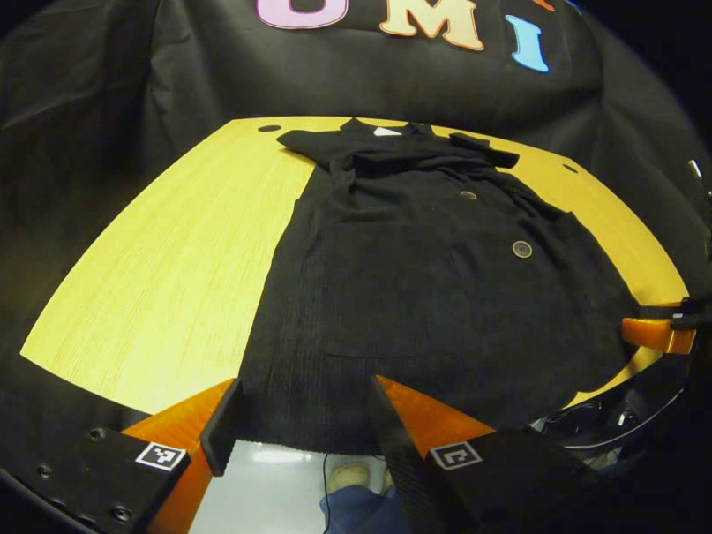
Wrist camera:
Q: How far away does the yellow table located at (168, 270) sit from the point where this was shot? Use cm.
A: 20.6 centimetres
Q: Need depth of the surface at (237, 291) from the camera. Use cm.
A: 19.9 centimetres
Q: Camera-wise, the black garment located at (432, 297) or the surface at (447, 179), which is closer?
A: The black garment located at (432, 297)
